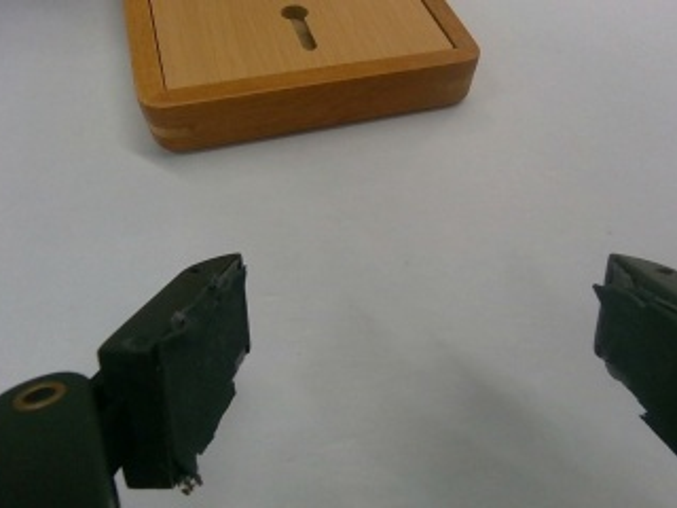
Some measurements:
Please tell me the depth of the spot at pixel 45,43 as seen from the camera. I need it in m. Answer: about 0.195m
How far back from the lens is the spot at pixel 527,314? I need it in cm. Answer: about 13.6cm
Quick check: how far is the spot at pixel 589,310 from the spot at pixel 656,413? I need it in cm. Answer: about 7.1cm
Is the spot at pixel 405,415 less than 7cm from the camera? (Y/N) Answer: N
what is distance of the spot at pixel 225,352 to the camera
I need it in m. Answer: about 0.085m
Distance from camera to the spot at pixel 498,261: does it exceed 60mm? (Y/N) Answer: Y
